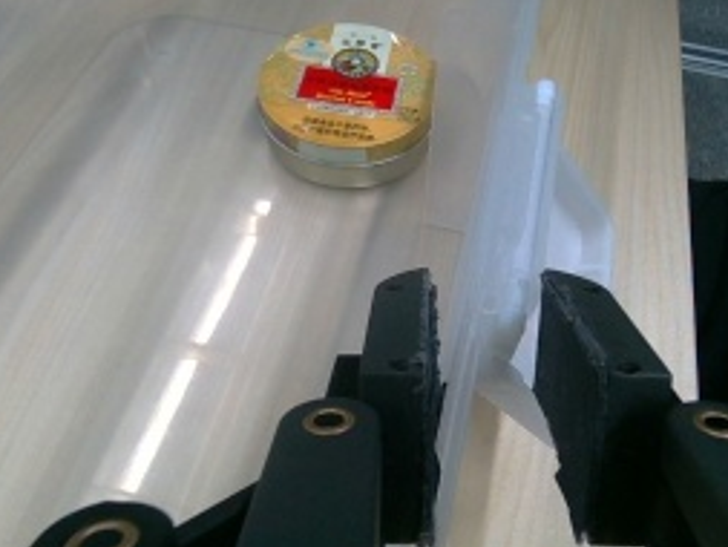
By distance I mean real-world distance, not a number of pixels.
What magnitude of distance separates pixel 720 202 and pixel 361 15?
0.23 m

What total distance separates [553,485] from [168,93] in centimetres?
22.1

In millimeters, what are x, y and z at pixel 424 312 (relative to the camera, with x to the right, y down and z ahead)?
(9, 6, 90)

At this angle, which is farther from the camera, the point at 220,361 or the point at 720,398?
the point at 720,398

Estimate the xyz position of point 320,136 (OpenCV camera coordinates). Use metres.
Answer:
(-0.015, -0.049, 0.227)

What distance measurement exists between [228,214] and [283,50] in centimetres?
6.8

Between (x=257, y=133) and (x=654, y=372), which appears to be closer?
(x=654, y=372)

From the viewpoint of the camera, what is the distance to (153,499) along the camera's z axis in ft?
0.61

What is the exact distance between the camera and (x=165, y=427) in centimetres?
19.9

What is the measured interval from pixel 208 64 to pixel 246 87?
0.02m

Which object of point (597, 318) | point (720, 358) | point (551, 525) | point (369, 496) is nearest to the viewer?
point (369, 496)

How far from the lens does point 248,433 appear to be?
19.7cm

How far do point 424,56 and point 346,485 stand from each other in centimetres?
21.8

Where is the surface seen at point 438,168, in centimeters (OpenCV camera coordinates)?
(3.1, -4.3, 25.4)

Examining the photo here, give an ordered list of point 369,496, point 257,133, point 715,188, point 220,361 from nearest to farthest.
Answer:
point 369,496, point 220,361, point 257,133, point 715,188

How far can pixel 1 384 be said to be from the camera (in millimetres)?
208

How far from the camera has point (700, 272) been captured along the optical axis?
1.040 ft

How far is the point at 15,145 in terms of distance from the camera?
26.4 cm

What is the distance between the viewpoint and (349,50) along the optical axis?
0.25 m

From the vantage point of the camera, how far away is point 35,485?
191 millimetres

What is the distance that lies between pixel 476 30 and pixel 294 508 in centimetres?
28.6

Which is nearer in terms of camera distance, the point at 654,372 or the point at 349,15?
the point at 654,372

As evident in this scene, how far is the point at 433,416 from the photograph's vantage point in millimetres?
81
